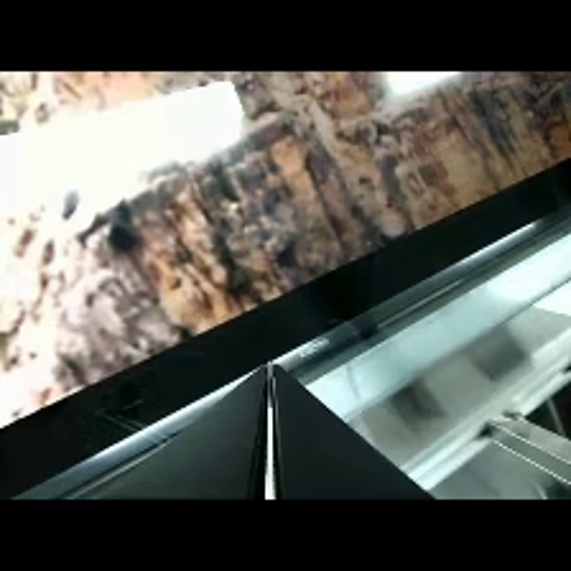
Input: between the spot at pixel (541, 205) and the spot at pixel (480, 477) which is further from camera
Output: The spot at pixel (541, 205).
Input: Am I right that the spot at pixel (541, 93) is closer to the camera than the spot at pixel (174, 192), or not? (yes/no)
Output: No.
